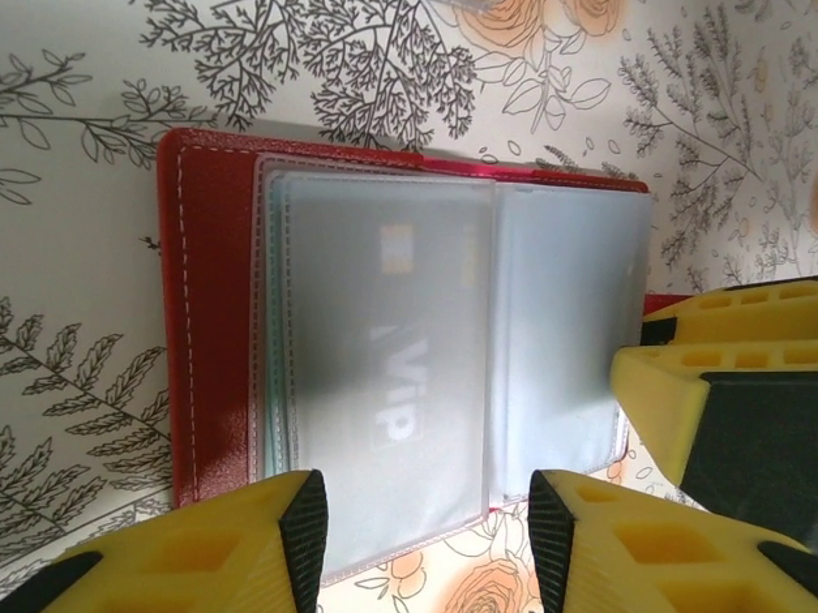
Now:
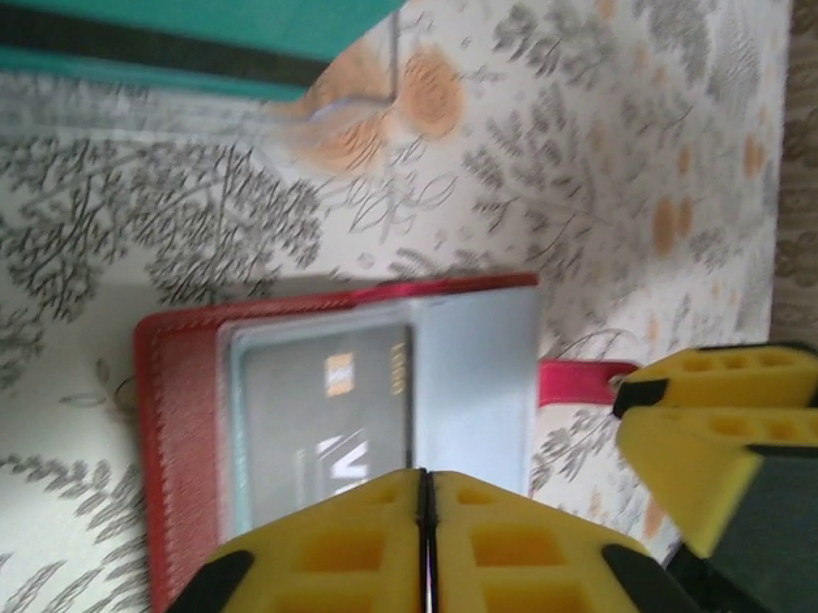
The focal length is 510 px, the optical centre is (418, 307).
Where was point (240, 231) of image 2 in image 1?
[400, 83]
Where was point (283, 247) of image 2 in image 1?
[438, 110]
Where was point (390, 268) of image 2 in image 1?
[537, 162]
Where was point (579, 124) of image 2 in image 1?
[743, 59]
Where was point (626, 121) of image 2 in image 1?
[794, 68]
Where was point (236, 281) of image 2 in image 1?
[391, 133]
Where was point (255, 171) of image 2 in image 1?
[420, 24]
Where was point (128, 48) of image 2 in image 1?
out of view
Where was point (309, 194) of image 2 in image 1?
[467, 63]
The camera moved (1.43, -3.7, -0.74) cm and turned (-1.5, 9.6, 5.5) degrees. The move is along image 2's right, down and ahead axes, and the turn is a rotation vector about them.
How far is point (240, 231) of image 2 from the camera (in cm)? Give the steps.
Match in image 1: (400, 83)
Lens distortion: small
Without the rotation = (400, 83) rotated by (1.5, -9.6, -5.5) degrees = (289, 68)
Parallax in y = 68 - 231 = -163 px
Pixels from centre = 68 - 307 = -239 px
Depth = (focal length × move down - pixels from centre × move ahead) / parallax = (510 × (-3.7) - (-239) × (-0.74)) / (-163) = (-1887 - 176.86) / (-163) = -2063.86 / (-163) = 12.7 cm
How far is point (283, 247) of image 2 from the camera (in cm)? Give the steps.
Match in image 1: (438, 110)
Lens distortion: small
Without the rotation = (438, 110) rotated by (1.5, -9.6, -5.5) degrees = (332, 95)
Parallax in y = 95 - 247 = -152 px
Pixels from centre = 95 - 307 = -212 px
Depth = (focal length × move down - pixels from centre × move ahead) / parallax = (510 × (-3.7) - (-212) × (-0.74)) / (-152) = (-1887 - 156.88) / (-152) = -2043.88 / (-152) = 13.4 cm
